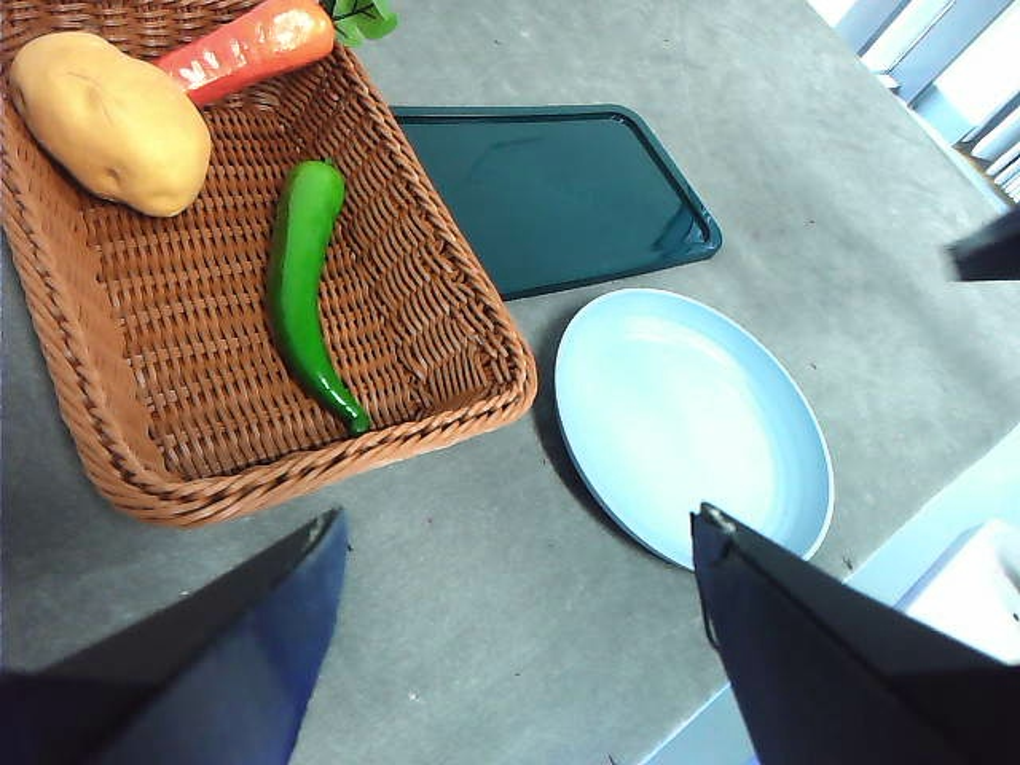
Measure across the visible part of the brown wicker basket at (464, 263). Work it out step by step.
Real span ≈ 20.4 cm
Edge pixels: (26, 291), (416, 157)
Span in the image = √((416 − 26)² + (291 − 157)²) = 412 px
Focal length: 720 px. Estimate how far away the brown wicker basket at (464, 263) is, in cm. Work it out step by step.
Depth = focal length × real span / span in the image = 720 × 20.4 / 412 = 35.7 cm
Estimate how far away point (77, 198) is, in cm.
35.4
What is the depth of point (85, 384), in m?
0.26
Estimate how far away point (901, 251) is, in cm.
71.8
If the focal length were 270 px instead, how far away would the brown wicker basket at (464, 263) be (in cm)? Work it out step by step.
Depth = focal length × real span / span in the image = 270 × 20.4 / 412 = 13.4 cm
